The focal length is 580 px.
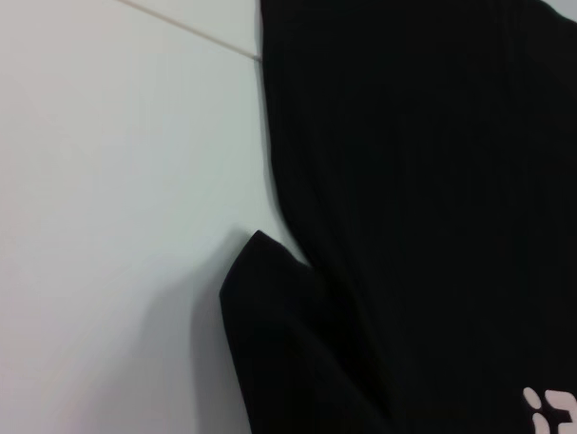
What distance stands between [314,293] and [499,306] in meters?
0.150

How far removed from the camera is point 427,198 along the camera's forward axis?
1.282ft

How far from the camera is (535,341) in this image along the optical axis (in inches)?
15.01

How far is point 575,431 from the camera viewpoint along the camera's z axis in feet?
1.188

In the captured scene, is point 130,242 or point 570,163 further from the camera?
point 570,163

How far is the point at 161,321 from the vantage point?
251 mm

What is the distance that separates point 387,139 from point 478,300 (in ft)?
0.396

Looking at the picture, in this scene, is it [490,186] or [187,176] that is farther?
[490,186]

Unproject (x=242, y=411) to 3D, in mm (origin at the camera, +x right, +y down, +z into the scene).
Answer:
(-20, 85, 254)

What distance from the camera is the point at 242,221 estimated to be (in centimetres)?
30.1

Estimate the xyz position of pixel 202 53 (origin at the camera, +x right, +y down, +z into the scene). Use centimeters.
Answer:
(-5.0, -9.6, 34.4)

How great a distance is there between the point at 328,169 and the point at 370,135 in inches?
2.21

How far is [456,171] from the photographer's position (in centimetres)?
42.5

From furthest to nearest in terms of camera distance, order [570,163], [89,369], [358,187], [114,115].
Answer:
1. [570,163]
2. [358,187]
3. [114,115]
4. [89,369]

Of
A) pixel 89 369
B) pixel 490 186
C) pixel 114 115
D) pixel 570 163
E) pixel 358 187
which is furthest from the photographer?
pixel 570 163

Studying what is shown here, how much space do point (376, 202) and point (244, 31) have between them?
137mm

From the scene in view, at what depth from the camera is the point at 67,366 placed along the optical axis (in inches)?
8.76

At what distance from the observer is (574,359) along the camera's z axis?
1.300ft

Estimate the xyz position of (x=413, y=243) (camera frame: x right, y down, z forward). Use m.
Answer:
(0.078, 0.016, 0.361)

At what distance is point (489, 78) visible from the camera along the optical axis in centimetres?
52.0

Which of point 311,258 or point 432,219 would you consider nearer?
point 311,258

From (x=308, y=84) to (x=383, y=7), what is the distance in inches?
5.69

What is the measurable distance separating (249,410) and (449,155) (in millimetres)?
258
